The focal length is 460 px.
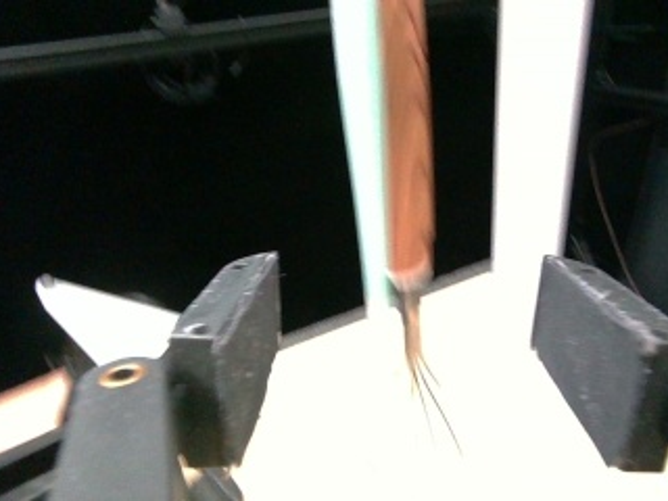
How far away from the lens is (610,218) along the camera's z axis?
1327 mm

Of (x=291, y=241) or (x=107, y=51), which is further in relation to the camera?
(x=291, y=241)

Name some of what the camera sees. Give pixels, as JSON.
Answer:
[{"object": "brown-handled whisk", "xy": [406, 147]}, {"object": "green-handled spatula", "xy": [364, 157]}]

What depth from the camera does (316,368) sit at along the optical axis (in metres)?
0.542

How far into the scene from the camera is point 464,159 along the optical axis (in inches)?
49.63

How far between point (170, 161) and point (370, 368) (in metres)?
0.692

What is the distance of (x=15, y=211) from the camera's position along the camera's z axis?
3.084 ft

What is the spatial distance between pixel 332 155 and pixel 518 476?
86.2cm

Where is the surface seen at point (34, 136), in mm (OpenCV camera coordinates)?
(-564, -215, 889)

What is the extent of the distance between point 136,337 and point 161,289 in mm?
886

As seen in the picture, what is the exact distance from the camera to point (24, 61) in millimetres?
795

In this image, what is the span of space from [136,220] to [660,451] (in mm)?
1077

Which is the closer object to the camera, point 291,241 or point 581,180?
point 291,241

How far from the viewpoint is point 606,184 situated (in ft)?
4.247

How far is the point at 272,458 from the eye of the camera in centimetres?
44.4

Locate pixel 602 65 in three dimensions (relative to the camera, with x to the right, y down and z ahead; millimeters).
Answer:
(715, -493, 1158)

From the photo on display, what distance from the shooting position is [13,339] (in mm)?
1057

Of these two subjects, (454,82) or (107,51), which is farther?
(454,82)
